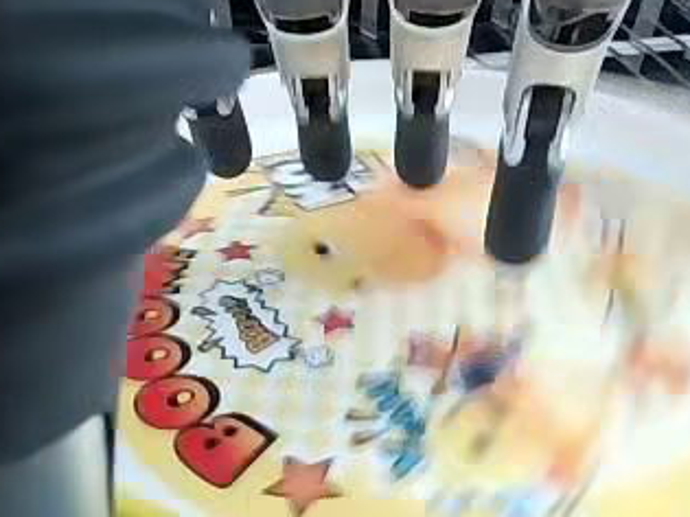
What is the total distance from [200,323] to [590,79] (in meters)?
0.100

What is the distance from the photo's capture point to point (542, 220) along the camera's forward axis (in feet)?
0.499

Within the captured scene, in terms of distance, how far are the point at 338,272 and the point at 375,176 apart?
0.043 m

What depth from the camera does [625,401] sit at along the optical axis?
14.8cm

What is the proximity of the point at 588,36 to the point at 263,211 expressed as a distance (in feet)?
0.335

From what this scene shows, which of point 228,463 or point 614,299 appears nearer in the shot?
point 228,463

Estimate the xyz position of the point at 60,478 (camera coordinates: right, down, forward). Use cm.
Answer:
(-2.8, 2.2, 6.9)

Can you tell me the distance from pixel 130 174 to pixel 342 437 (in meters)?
0.091

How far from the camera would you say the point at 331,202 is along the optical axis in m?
0.196

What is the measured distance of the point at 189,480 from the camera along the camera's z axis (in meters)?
0.128

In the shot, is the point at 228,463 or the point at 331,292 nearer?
the point at 228,463

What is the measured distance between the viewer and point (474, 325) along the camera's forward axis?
0.163 metres

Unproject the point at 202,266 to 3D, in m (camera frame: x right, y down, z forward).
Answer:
(-0.036, 0.002, 0.175)

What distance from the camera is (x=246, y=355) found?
0.156 m

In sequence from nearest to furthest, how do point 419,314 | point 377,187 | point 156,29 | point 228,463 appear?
point 156,29 < point 228,463 < point 419,314 < point 377,187

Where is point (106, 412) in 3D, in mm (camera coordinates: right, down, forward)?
(-25, 16, 73)

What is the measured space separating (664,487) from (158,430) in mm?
100

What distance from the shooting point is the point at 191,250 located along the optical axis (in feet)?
0.583

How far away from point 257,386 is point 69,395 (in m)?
0.085

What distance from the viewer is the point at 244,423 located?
0.140 metres

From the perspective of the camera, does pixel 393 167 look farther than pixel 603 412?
Yes

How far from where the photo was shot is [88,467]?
0.072 meters

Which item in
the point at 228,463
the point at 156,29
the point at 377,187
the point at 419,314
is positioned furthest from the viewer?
the point at 377,187
